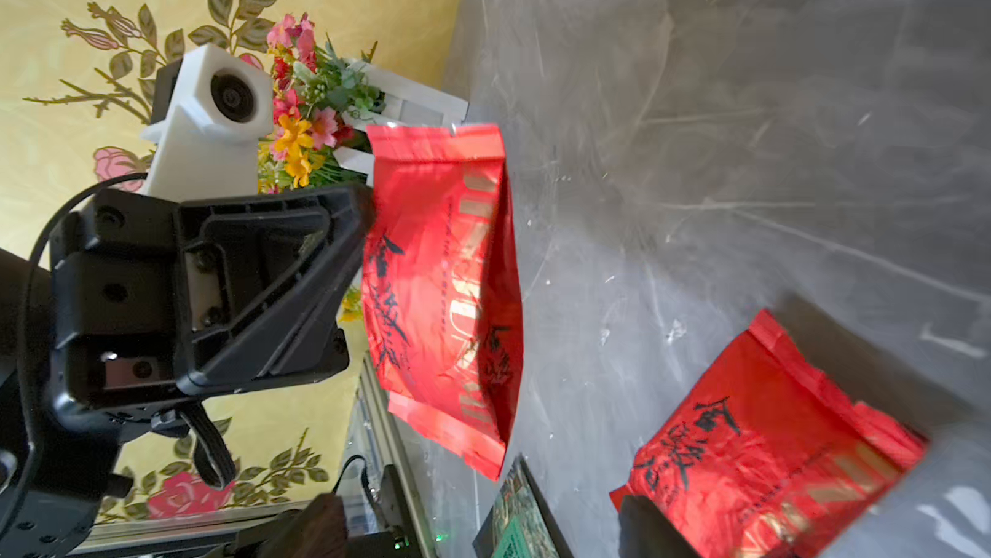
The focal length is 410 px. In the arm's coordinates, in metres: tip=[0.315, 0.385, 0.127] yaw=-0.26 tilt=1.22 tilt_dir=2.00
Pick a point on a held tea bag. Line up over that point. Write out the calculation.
Held tea bag: pixel (439, 292)
Where the gripper would land: (725, 494)
Gap right in the image ≈ -0.012 m
Gap up in the image ≈ 0.053 m
Image right, in the arm's axes = (cos(yaw), sin(yaw)) = (cos(-0.26), sin(-0.26)) = (0.966, -0.257)
Image up, in the arm's axes = (-sin(yaw), cos(yaw)) = (0.257, 0.966)
Move = gap right × image right + gap up × image up = -0.012 × (0.966, -0.257) + 0.053 × (0.257, 0.966) = (0.002, 0.054) m
Goal = tip + move = (0.315, 0.385) + (0.002, 0.054) = (0.317, 0.439) m
Length of the move = √(0.002² + 0.054²) = 0.054 m
Lined up already (within 0.02 m)? 0.054 ≥ 0.02, so no
